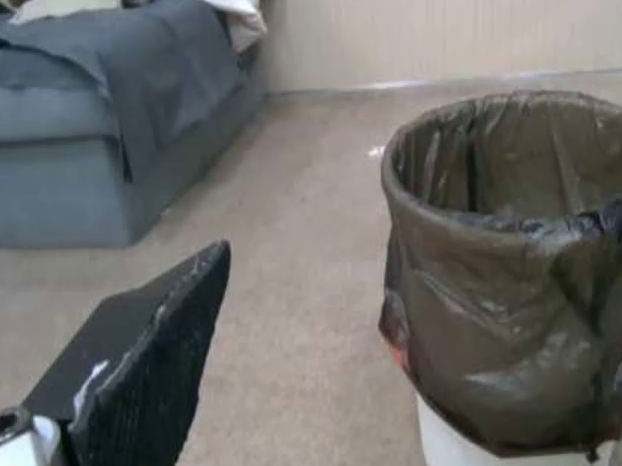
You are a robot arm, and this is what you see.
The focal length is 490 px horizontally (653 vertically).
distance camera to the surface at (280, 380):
629 mm
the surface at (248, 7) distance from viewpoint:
1211 mm
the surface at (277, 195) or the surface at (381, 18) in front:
The surface at (277, 195)
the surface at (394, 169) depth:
437 mm
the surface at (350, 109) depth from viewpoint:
1396 mm
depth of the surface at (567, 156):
477 mm
